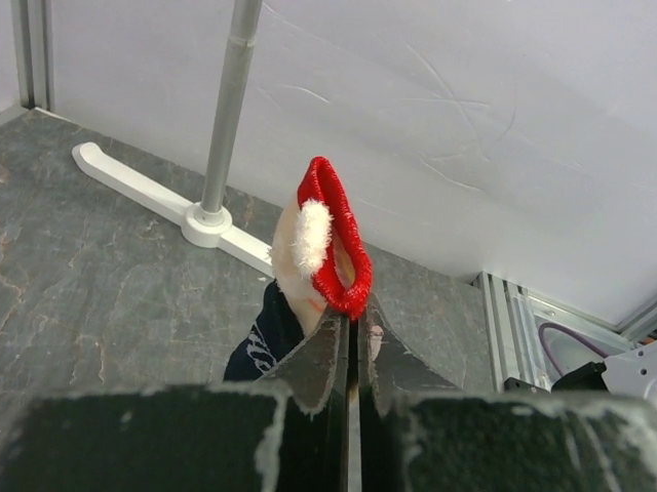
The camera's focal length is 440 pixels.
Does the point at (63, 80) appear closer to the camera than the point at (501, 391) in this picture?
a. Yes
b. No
b
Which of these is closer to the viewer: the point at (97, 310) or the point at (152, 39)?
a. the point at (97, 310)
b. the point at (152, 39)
a
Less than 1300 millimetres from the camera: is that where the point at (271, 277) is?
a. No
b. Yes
b
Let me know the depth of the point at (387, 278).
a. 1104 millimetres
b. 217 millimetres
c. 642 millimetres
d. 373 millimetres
c
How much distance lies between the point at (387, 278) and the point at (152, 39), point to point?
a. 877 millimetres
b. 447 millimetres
b
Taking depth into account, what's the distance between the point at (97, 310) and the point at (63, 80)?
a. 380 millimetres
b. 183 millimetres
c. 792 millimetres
a
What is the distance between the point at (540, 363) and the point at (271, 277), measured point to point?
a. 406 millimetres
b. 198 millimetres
a
